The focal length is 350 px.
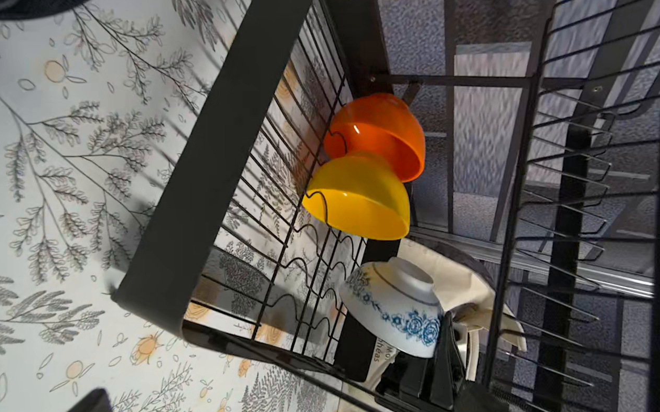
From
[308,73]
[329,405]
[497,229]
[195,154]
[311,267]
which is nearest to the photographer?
[195,154]

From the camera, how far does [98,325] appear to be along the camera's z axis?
0.618ft

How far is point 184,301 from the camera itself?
156 millimetres

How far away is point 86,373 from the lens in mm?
186

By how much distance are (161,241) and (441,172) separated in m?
0.613

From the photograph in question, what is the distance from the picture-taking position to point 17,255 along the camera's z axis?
0.144 m

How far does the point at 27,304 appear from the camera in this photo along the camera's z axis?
0.498ft

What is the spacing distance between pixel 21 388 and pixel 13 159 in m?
0.105

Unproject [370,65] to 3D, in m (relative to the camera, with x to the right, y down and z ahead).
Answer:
(0.038, -0.132, 0.362)

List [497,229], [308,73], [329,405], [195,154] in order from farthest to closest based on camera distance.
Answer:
1. [497,229]
2. [329,405]
3. [308,73]
4. [195,154]

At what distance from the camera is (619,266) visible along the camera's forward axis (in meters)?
0.813

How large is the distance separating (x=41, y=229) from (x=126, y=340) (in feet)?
0.296

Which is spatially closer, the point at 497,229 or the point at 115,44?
the point at 115,44

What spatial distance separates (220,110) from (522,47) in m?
0.371

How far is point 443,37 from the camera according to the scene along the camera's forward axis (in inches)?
17.20

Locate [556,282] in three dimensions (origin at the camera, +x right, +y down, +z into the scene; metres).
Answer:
(0.178, 0.057, 0.312)

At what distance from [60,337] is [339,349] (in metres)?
0.407

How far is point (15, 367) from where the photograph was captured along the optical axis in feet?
0.495

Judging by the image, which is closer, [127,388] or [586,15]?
[127,388]

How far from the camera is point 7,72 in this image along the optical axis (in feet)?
0.427

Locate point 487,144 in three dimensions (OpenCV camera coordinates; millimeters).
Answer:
(244, -92, 605)

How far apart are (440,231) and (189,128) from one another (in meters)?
0.805

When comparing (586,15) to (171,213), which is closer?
(171,213)
